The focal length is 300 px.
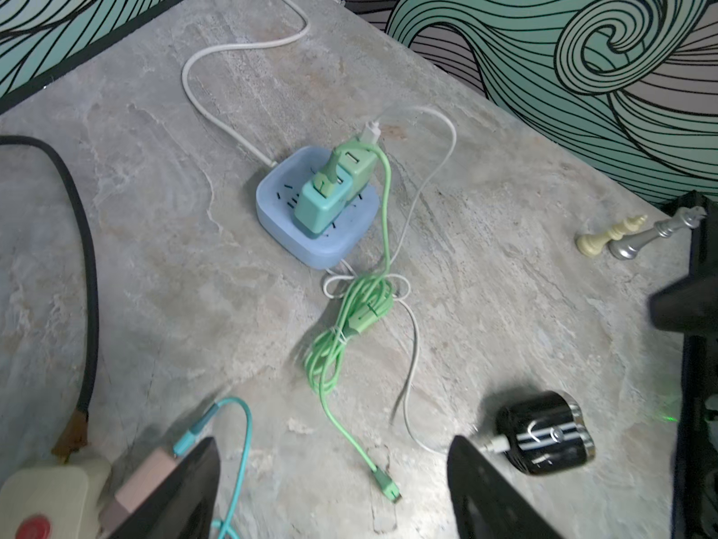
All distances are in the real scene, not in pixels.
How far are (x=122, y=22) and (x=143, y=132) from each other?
180 mm

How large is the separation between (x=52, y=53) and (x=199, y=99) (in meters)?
0.162

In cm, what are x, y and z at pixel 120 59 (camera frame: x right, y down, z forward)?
(-26.3, -21.7, 31.4)

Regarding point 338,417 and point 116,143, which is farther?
point 116,143

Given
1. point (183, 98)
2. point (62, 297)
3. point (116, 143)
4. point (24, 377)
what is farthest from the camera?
point (183, 98)

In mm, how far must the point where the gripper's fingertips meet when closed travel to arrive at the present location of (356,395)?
166

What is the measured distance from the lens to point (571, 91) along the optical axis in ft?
1.523

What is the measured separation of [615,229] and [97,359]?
0.505 meters

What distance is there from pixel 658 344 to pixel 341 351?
14.10 inches

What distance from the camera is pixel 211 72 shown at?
1.110ft

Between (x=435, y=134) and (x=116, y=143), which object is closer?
(x=116, y=143)

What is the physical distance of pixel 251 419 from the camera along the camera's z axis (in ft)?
0.715

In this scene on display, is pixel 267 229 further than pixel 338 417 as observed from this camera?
Yes

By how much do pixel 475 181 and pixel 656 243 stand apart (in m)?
0.250

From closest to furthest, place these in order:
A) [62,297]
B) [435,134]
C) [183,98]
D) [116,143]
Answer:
[62,297] < [116,143] < [183,98] < [435,134]

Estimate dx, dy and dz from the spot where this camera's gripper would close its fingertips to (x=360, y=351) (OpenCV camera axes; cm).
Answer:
(0.8, 1.7, 17.4)

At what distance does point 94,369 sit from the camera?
0.208 metres

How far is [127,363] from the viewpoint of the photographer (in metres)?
0.216

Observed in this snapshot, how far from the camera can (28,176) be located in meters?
0.246

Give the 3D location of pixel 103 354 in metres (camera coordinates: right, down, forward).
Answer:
(-0.196, 0.061, 0.214)

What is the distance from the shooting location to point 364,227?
0.282m

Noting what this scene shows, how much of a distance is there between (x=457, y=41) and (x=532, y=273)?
352 mm

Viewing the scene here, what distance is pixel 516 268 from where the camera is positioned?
34.7 cm

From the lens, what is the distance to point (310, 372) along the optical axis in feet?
0.803

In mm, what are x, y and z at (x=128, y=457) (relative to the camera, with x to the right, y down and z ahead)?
(-163, 124, 196)

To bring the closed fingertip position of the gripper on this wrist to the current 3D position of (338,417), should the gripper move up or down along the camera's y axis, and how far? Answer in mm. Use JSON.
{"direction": "down", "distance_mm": 61}

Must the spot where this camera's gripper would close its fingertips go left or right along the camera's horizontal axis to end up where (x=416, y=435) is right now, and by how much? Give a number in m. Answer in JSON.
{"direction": "right", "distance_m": 0.055}
